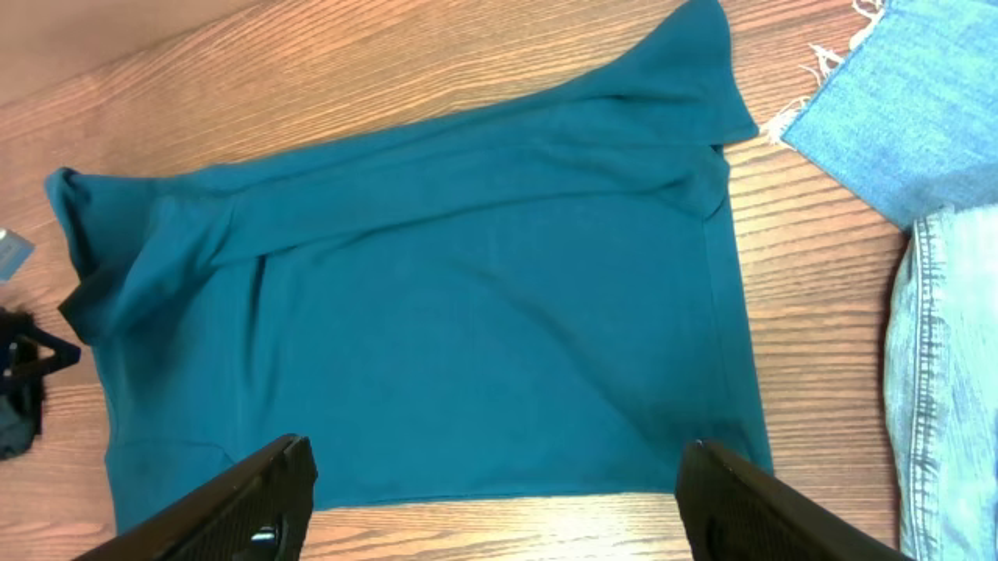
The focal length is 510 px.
Prompt: How far are the tips of the gripper jaws from the fabric near (x=895, y=127) (millimeters)? Reply in plain English.
Response: Estimated at 387 mm.

Prompt: Along the gripper's pointing direction, how far is the fingertip plane from the plain mid-blue garment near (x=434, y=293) (millimeters)? Reply in plain English.
Response: Roughly 332 mm ahead of the tips.

Prompt: How far left/right must the TCP travel to sit in line with the plain mid-blue garment (millimeters)? Reply in plain English.
Response: Maybe 56 mm to the left.

